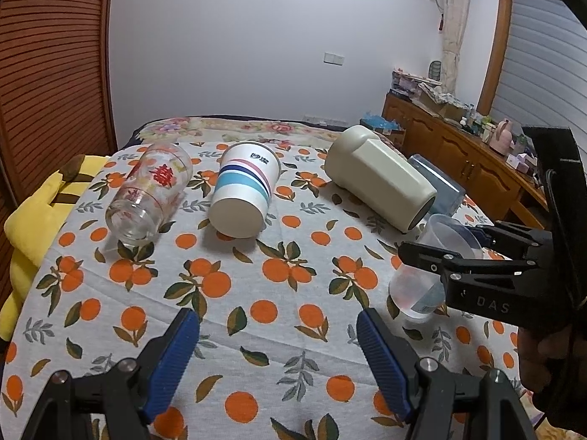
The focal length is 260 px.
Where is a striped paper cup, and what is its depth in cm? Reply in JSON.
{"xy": [250, 168], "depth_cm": 23.5}
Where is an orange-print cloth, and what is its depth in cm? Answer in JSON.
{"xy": [278, 417], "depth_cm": 13.5}
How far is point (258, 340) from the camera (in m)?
0.17
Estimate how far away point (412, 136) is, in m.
1.74
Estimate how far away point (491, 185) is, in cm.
109.1
